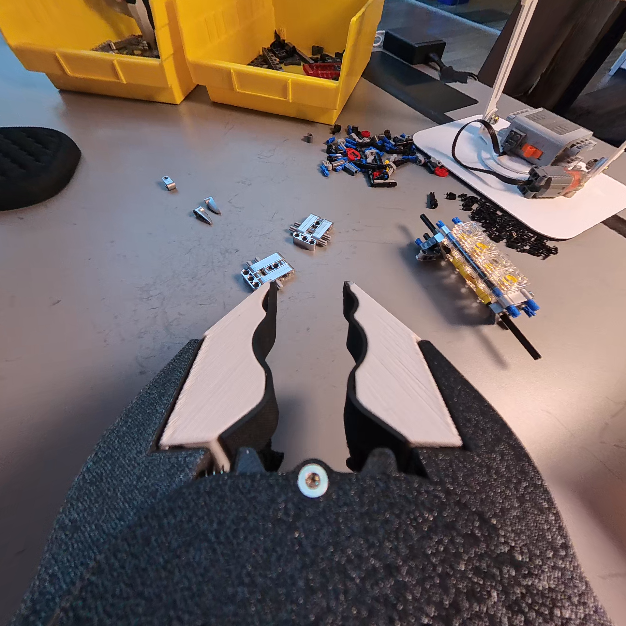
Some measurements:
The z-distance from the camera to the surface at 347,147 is 33.1 cm.
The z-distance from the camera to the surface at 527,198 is 28.8 cm.
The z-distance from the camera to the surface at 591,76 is 131.1 cm.
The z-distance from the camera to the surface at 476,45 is 266.6 cm.
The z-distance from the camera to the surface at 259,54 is 46.3 cm.
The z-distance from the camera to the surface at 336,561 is 4.2 cm.
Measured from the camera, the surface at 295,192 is 28.6 cm away.
